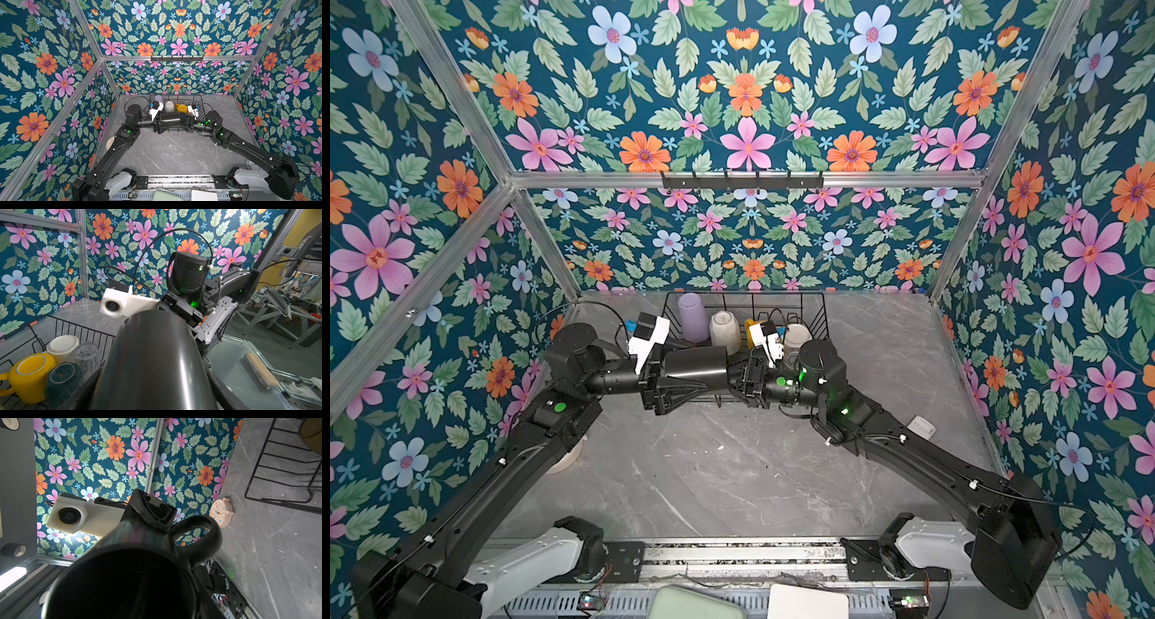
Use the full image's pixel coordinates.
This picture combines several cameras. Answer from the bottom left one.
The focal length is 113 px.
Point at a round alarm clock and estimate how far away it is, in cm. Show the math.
Location: (220, 513)
Endpoints: (214, 502), (231, 520)
Apparent span = √((231 - 214)² + (520 - 502)²) = 25 px
Physical span ≈ 12.1 cm
Distance from the camera = focal length × physical span / apparent span = 113 × 12.1 / 25 = 54.7 cm
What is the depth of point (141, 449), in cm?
58.5
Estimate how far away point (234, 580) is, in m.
0.419
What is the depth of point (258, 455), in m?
0.417
